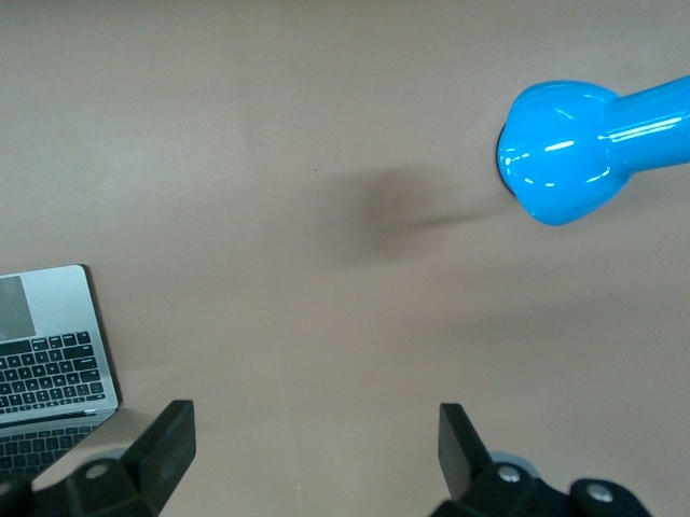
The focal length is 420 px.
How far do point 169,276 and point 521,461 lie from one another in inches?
22.82

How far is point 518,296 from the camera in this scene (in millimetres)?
584

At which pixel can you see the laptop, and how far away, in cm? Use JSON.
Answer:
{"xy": [47, 362], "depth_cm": 57.2}

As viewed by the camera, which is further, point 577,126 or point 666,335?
point 666,335

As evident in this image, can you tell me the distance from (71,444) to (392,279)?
449 millimetres

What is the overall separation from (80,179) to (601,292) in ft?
2.385

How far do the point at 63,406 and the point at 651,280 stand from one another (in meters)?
0.851

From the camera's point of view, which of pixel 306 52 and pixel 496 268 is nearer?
pixel 306 52

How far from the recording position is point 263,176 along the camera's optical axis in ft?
1.799

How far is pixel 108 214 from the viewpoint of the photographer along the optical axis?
551 millimetres

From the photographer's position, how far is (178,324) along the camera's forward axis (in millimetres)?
577

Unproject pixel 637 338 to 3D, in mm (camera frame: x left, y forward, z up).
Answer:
(-420, 598, -114)

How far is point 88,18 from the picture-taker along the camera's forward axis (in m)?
0.513

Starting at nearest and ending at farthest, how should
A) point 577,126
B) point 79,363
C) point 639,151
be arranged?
point 639,151 < point 577,126 < point 79,363

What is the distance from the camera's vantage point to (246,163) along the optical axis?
54.5 centimetres

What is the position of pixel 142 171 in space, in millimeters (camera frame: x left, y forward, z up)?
(268, 543, 116)

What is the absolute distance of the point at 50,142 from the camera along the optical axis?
535 millimetres

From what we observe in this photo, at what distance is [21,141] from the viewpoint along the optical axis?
53.4 cm
